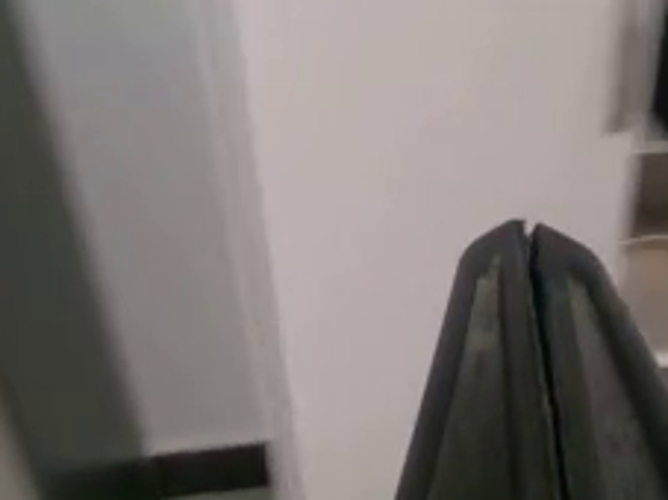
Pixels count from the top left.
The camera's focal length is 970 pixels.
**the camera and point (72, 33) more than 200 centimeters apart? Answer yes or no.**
No.

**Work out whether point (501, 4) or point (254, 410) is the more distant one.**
Point (254, 410).

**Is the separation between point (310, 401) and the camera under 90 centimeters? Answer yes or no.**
Yes.

